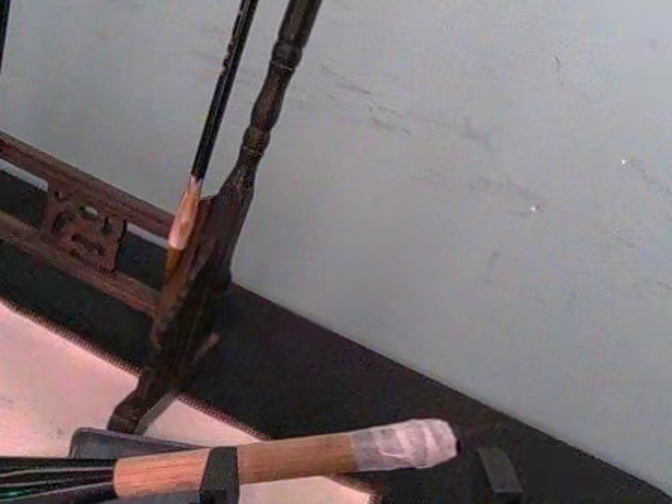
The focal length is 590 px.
Can you tell how far the handle located at column 260, row 462 is from the camera, in cm? Reply in plain English.
Approximately 19.1cm.
Which is at a greater distance from the camera, pixel column 24, row 331 or pixel column 381, row 139? Reply in plain English.
Pixel column 381, row 139.
Guess how far pixel column 196, row 30 is from the lens. Give it in cm. Reply in plain English.
43.7cm or so.
How far apart are the handle located at column 260, row 462 and pixel column 224, row 405 in real space, point to point, in cm? Reply in plain English.
They're about 17.0cm apart.
Compared with pixel column 498, row 291, is pixel column 397, row 443 closer to the camera? (yes/no)
yes
Tell me the distance from the viewpoint to pixel column 224, row 405. Give it in cm. Reply in plain English.
Estimated at 35.4cm.
Estimate how far from the lens pixel column 594, row 313 is. Give it in cm. Reply in plain English.
Pixel column 594, row 313 sits about 42.3cm away.
